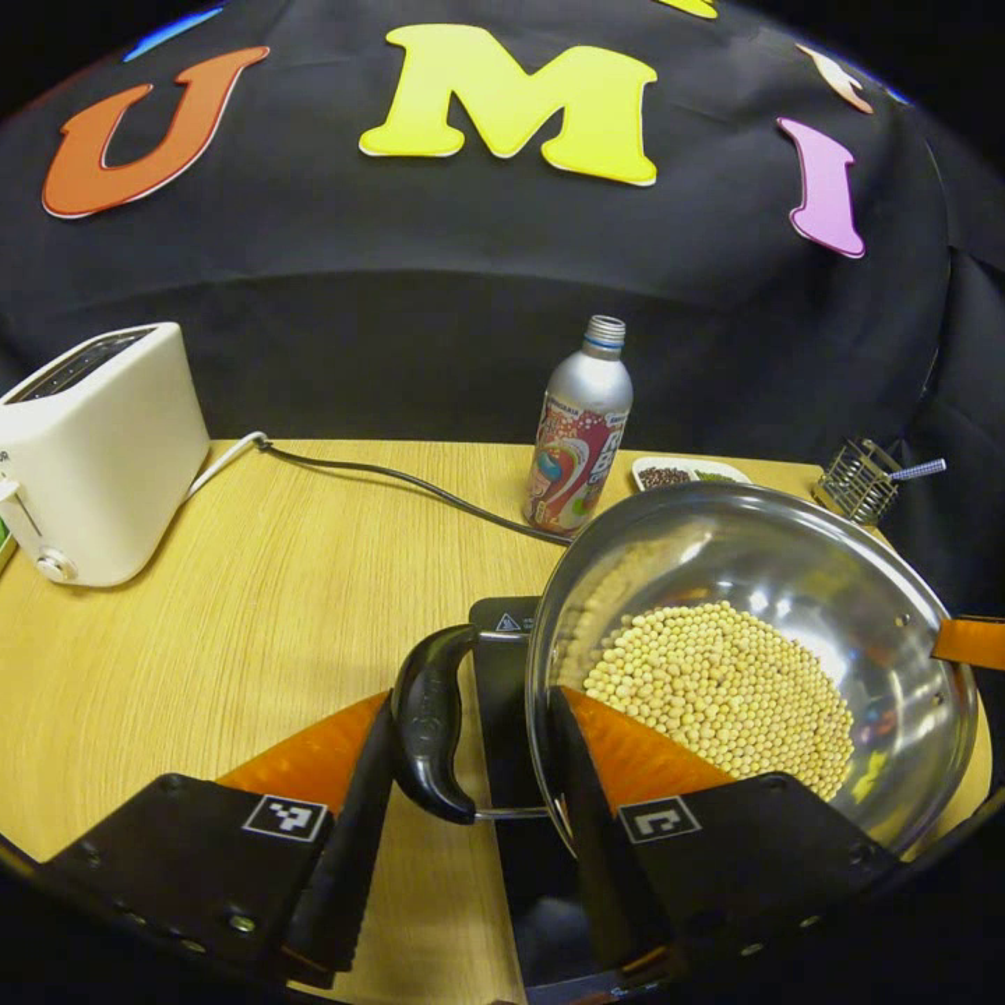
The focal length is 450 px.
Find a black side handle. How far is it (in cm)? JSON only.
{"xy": [426, 695], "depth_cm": 12.6}
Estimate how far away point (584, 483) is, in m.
0.314
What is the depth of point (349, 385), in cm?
49.8
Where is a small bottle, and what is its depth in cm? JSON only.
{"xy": [586, 402], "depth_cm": 27.0}
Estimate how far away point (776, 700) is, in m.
0.187
